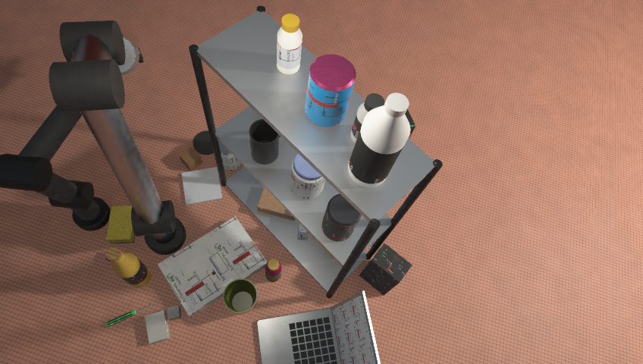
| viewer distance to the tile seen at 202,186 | 1.31 m. |
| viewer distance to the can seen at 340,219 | 0.88 m. |
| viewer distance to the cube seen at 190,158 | 1.31 m. |
